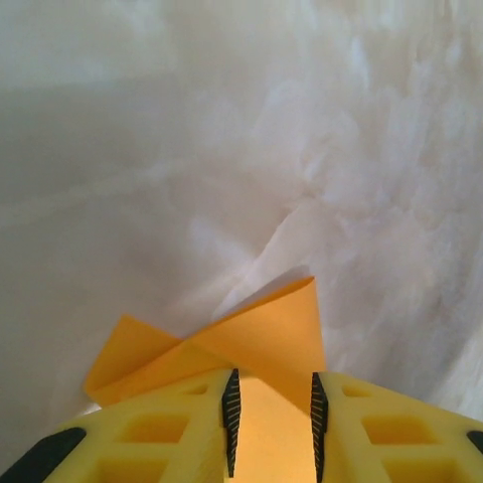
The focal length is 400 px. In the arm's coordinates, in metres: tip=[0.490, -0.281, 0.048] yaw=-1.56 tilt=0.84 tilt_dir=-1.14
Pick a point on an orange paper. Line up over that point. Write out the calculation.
Orange paper: at (272, 339)
Spot straight below the gripper: (210, 356)
Error right in the image ≈ 0.024 m
Error up in the image ≈ -0.001 m
Image right, in the arm's axes = (cos(yaw), sin(yaw)) = (cos(-1.56), sin(-1.56)) = (0.011, -1.000)
Image up, in the arm's axes = (-sin(yaw), cos(yaw)) = (1.000, 0.011)
Move = error right * image right + error up * image up = 0.024 * (0.011, -1.000) + (-0.001) * (1.000, 0.011) = (-0.001, -0.024) m
Goal = tip + move = (0.490, -0.281) + (-0.001, -0.024) = (0.489, -0.305) m
Distance to move = sqrt((-0.001)^2 + (-0.024)^2) = 0.024 m
Lined up before the move (within 0.02 m)? 0.024 >= 0.02, so no
